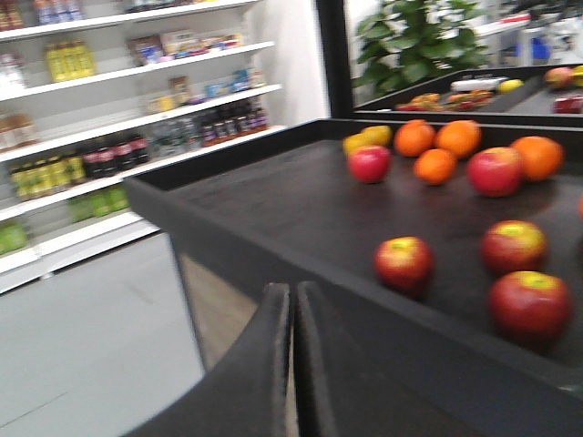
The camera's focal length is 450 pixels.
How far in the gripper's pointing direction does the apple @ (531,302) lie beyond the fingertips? 26.3 cm
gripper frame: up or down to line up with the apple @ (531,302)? down
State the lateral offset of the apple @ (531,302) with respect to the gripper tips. 23.0 cm right
